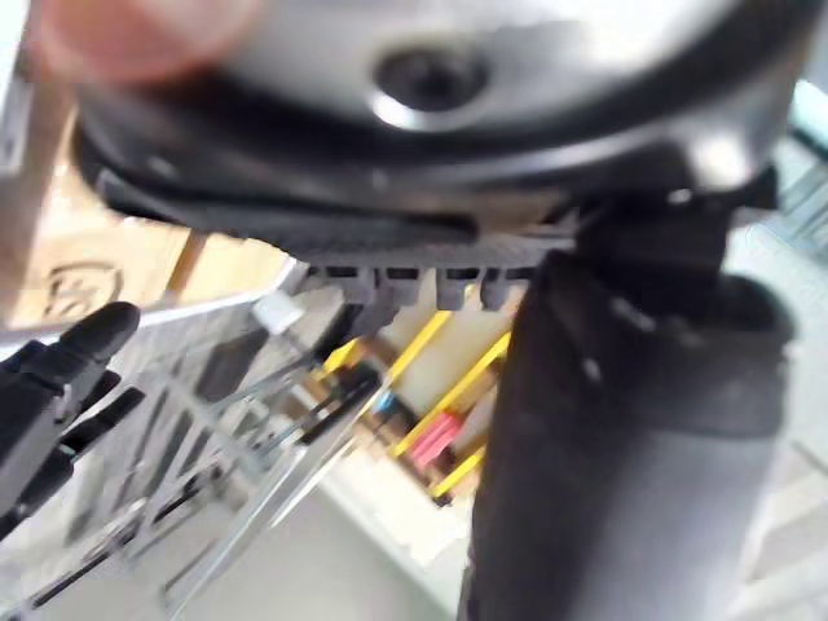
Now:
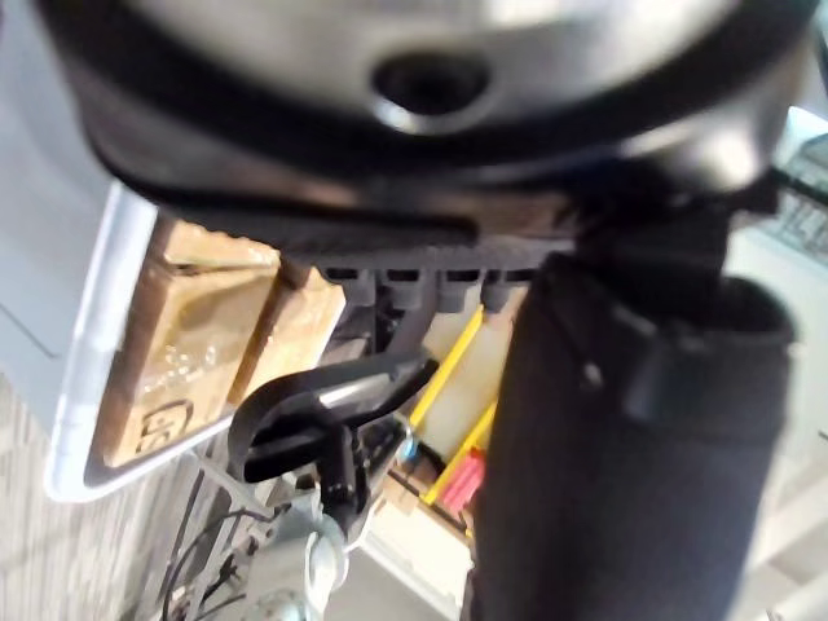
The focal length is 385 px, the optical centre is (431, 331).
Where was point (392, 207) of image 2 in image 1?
on the gripper
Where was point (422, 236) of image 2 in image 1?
on the gripper
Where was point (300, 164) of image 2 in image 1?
on the gripper
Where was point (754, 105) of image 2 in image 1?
on the gripper
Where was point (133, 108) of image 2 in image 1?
moved
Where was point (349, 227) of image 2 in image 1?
on the gripper
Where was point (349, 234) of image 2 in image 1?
on the gripper
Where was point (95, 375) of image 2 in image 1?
out of view
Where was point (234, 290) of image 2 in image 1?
hidden
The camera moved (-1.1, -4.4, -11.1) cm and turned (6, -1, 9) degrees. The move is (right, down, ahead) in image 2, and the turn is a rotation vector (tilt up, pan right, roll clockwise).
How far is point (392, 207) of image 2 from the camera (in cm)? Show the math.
Match in image 1: it moves with the camera, so can't triangulate
Depth by eye: about 5.4 cm
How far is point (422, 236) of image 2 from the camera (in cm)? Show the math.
Match in image 1: it moves with the camera, so can't triangulate
Depth by eye: about 6.3 cm
